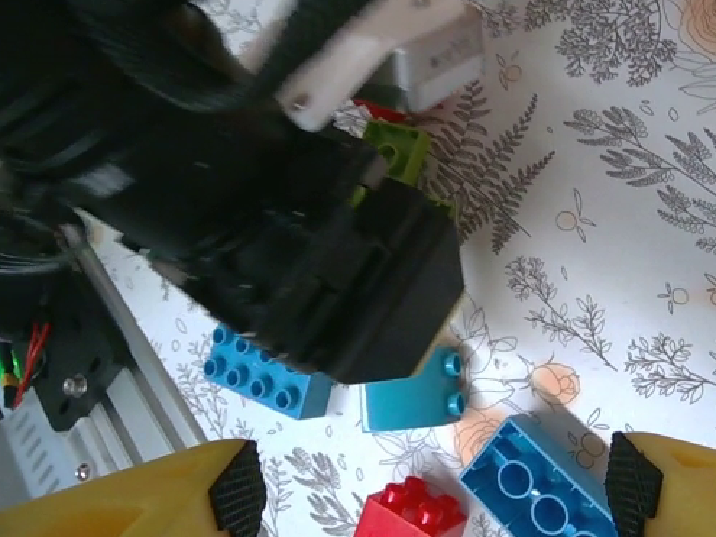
1. A caption banner slides in from one edge of the photo. From which edge, top or bottom, must it come to cover the teal brick at [412, 398] before the long blue brick at [547, 510]?
top
2. Sweeping the long blue brick at [547, 510] closer to the small red brick at [412, 531]: fingers go on which side of the long blue brick at [547, 510], right or left, in the camera view?
right
3. Suppose the photo fades out column by column, beginning on the left. Is the long blue brick at [547, 510] gone before the middle of the picture?
no
